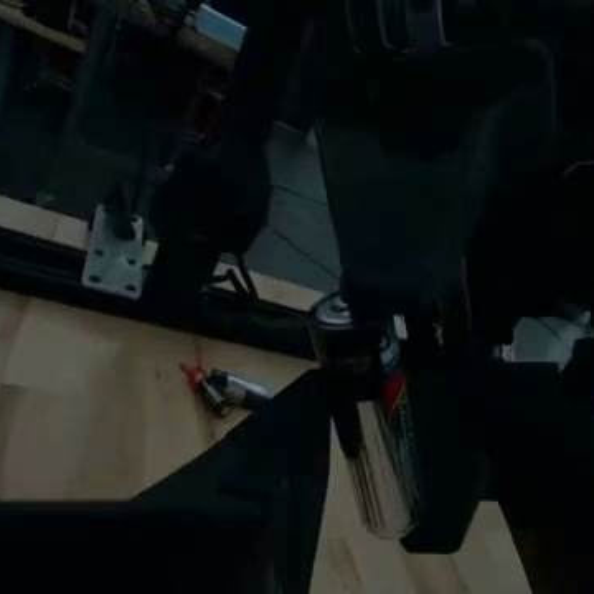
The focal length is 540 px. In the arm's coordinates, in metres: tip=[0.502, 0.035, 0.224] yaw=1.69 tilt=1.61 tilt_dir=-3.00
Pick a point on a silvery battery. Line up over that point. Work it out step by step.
Silvery battery: pixel (358, 353)
Spot straight below the gripper: (406, 395)
Gap right in the image: about -0.015 m
Gap up in the image: about -0.015 m, ignoring height (the point only appears above the landing spot because of the viewpoint)
Image right, in the arm's axes = (cos(yaw), sin(yaw)) = (cos(1.69), sin(1.69)) = (-0.119, 0.993)
Image up, in the arm's axes = (-sin(yaw), cos(yaw)) = (-0.993, -0.119)
Move = gap right * image right + gap up * image up = -0.015 * (-0.119, 0.993) + (-0.015) * (-0.993, -0.119) = (0.017, -0.013) m
Target = tip + move = (0.502, 0.035) + (0.017, -0.013) = (0.519, 0.022) m
Distance to move = sqrt(0.017^2 + (-0.013)^2) = 0.021 m
Lined up already (within 0.02 m)? 0.021 >= 0.02, so no
